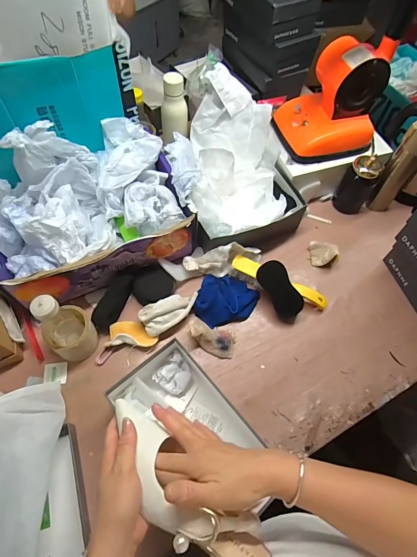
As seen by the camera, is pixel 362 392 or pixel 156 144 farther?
pixel 156 144

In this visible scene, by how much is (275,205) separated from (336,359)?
14.06 inches

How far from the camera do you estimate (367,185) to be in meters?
0.794

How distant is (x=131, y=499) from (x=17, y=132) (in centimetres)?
63.1

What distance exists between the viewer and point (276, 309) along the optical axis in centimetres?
70.5

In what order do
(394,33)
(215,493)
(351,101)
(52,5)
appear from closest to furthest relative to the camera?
(215,493), (52,5), (394,33), (351,101)

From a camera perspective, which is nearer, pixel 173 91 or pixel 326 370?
pixel 326 370

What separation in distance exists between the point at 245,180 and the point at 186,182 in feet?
0.678

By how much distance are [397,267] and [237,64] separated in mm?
858

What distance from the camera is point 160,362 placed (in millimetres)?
636

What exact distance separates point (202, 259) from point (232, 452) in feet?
1.446

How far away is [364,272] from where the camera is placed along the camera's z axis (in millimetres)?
786

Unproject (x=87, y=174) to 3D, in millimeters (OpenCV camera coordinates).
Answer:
(-262, -225, 709)

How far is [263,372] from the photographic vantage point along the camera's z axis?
0.669m

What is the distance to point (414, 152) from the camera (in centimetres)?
72.2

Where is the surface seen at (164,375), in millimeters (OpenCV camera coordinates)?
(-83, 183, 620)

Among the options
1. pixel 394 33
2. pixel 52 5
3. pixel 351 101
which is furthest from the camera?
pixel 351 101

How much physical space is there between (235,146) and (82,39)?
0.403 m

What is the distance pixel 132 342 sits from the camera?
0.669 metres

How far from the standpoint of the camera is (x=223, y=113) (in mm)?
817

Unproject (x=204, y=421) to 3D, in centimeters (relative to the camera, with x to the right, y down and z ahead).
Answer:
(-0.7, 26.9, 61.7)

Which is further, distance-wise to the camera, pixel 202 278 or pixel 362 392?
pixel 202 278

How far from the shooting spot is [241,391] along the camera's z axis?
65.3 centimetres
